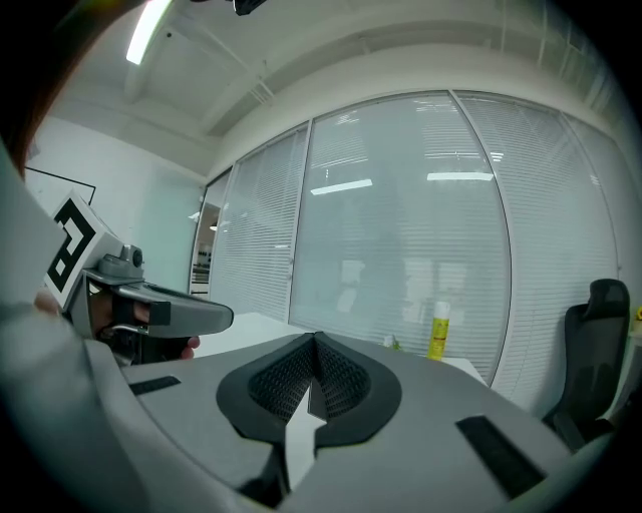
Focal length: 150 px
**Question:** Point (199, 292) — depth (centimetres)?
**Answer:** 186.1 cm

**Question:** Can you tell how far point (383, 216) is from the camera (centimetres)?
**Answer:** 65.8 cm

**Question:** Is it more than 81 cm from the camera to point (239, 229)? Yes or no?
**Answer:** Yes

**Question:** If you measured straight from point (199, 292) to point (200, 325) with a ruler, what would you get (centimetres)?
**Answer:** 250.4 cm

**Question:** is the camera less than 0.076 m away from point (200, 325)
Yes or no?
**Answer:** No

